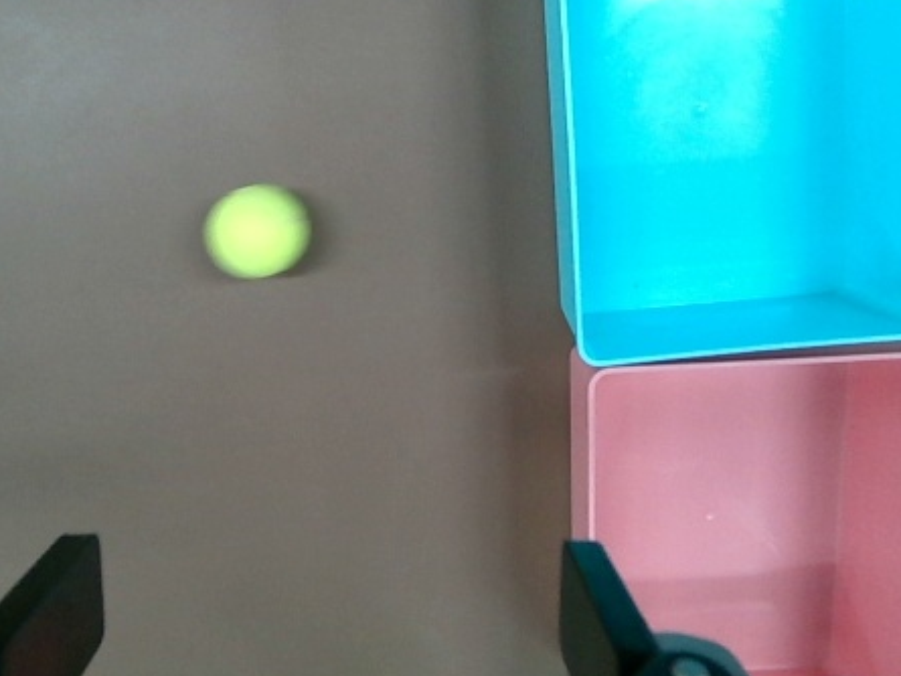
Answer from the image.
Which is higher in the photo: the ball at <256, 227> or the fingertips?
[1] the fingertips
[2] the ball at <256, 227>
[2] the ball at <256, 227>

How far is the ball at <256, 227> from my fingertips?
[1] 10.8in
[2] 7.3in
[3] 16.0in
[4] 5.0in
[3] 16.0in

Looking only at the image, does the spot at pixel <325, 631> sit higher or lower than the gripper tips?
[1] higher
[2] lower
[2] lower

